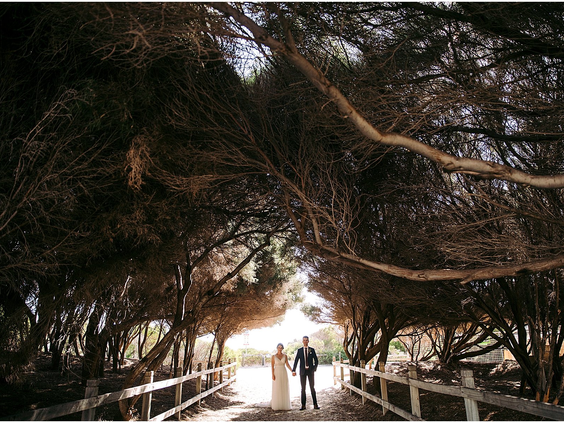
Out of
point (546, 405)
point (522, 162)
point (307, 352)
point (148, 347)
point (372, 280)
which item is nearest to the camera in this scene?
point (546, 405)

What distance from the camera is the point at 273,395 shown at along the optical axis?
10.3m

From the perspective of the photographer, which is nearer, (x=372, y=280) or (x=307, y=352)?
(x=372, y=280)

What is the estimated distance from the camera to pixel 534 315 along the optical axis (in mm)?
8081

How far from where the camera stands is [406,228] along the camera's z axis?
6.30m

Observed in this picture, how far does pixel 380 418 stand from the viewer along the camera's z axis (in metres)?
8.14

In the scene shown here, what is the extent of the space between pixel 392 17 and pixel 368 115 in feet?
3.70

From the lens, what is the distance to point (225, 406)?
38.2ft

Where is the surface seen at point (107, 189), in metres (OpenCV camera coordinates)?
(-1.94, -0.25, 4.91)

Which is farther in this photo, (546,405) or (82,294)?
(82,294)

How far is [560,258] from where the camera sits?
13.6ft

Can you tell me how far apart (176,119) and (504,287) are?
5.88 m

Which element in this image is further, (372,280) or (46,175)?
(372,280)

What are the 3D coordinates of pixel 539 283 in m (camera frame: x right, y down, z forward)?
(4.16, 1.17, 7.00)

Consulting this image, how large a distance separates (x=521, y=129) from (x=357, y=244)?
2.77 metres

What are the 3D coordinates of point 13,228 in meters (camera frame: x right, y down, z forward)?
(-2.53, 0.16, 4.18)

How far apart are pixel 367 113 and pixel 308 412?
24.9 ft

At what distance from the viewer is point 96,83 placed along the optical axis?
4.14m

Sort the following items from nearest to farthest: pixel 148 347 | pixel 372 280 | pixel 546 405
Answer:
pixel 546 405
pixel 372 280
pixel 148 347

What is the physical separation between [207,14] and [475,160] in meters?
2.65

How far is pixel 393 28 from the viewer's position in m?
4.80

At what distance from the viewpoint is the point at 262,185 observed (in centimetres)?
603

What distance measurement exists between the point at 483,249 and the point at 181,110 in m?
4.20
